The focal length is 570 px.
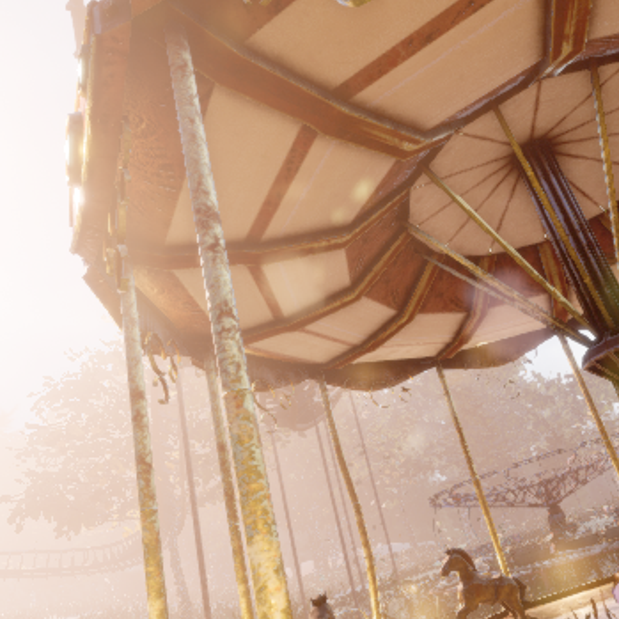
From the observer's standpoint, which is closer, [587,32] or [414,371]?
[587,32]

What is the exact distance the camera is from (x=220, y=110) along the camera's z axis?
313cm

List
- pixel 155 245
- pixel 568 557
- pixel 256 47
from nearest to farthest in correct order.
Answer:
pixel 256 47 → pixel 155 245 → pixel 568 557

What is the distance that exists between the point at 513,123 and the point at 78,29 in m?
10.5

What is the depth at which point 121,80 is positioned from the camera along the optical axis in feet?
9.02

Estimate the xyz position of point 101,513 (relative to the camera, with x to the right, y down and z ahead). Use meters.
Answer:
(-11.73, 11.76, 35.10)

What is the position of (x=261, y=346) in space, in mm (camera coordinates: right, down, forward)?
(-477, 391, 6227)

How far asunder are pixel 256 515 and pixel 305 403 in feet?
76.3

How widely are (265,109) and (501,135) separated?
246cm

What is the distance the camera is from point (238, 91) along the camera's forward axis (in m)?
2.94

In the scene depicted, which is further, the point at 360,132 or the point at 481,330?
the point at 481,330

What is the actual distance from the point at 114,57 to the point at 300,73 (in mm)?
882

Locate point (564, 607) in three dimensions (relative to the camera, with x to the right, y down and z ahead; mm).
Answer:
(3095, 3592, 6569)

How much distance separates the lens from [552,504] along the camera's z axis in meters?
22.6

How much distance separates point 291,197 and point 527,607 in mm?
6246

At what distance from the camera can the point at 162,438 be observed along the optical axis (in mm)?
33020

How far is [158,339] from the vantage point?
5105 mm

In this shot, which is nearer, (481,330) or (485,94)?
(485,94)

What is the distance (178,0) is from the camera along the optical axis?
2.64 meters

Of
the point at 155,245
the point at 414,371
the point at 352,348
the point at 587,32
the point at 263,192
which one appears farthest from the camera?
the point at 414,371

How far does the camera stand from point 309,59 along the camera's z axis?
290 cm

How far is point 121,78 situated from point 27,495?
38.0m

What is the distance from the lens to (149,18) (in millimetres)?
2668
